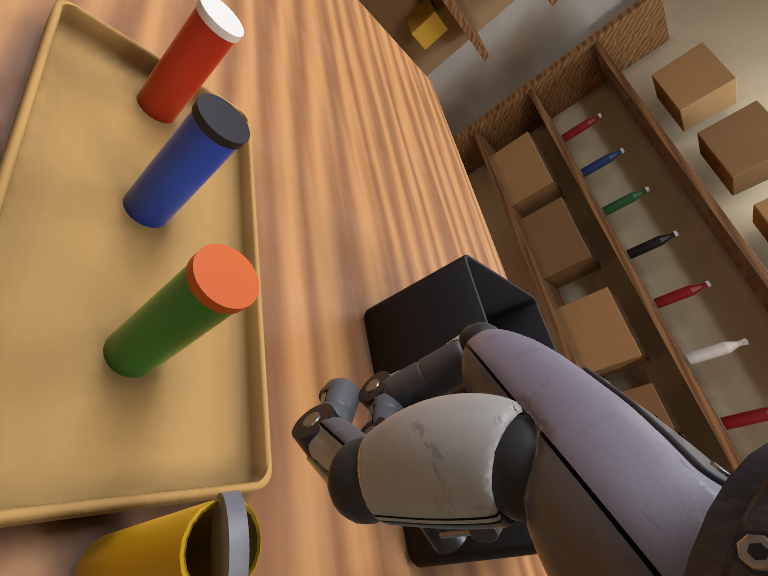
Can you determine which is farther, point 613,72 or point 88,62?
point 613,72

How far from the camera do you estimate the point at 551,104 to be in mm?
3332

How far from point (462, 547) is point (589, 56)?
361.7 cm

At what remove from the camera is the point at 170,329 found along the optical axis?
165mm

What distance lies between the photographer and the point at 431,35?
250.4 centimetres

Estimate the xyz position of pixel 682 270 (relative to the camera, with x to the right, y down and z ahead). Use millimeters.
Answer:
(1888, -111, 2607)

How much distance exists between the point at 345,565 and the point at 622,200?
2.995m

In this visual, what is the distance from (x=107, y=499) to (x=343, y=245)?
0.279 m

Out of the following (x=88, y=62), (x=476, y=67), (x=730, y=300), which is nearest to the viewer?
(x=88, y=62)

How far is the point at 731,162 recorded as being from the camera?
229.5 centimetres

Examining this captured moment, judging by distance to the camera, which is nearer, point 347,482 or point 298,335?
point 347,482

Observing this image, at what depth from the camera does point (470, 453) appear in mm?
75

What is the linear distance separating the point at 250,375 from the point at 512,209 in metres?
3.081

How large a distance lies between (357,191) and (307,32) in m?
0.271

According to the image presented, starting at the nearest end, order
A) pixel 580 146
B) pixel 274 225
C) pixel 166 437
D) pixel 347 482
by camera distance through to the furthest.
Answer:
pixel 347 482
pixel 166 437
pixel 274 225
pixel 580 146

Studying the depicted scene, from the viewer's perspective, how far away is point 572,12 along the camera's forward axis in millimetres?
3399

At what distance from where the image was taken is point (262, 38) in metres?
0.459

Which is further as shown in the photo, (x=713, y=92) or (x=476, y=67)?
(x=476, y=67)

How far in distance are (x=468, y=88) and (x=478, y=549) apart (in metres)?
4.189

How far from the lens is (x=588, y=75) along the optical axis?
124.14 inches

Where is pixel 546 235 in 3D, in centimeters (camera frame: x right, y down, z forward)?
(112.8, -36.4, 286.1)

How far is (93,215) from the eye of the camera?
0.216 m

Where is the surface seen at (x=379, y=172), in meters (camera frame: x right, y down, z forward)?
(-0.006, -0.152, 0.543)
